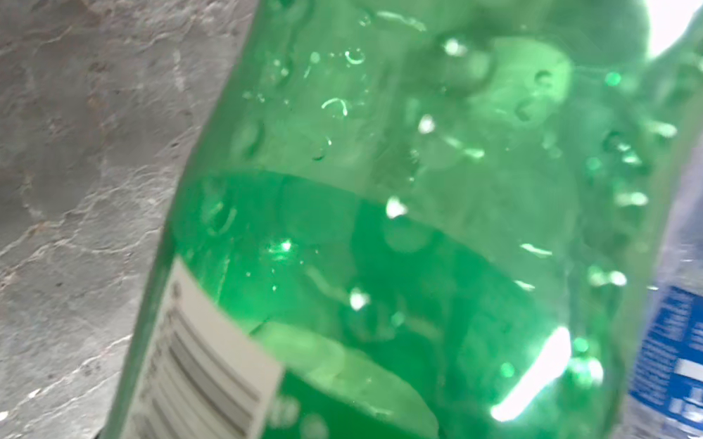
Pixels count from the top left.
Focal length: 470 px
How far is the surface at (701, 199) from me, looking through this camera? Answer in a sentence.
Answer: The distance from the camera to the surface at (701, 199) is 0.207 m.
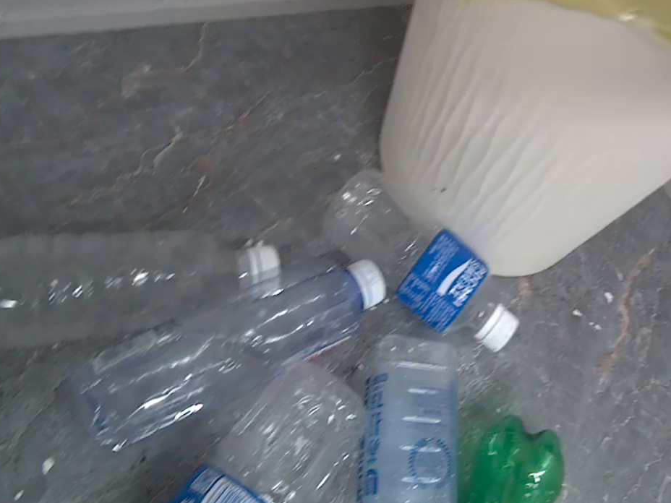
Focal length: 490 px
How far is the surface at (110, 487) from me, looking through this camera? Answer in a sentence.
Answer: The distance from the camera to the surface at (110, 487) is 0.309 m.
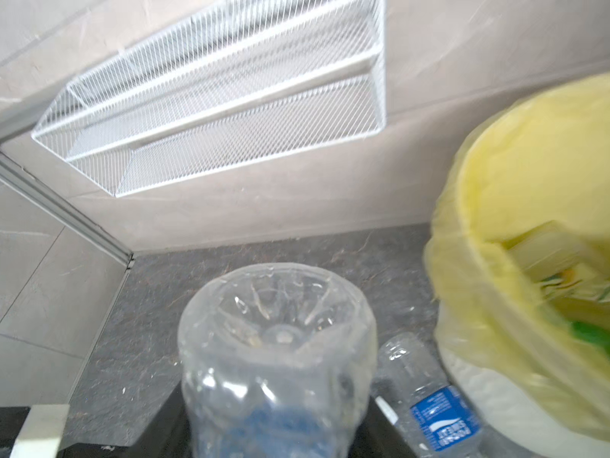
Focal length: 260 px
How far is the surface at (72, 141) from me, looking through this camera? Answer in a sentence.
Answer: The distance from the camera to the surface at (72, 141) is 0.342 m.
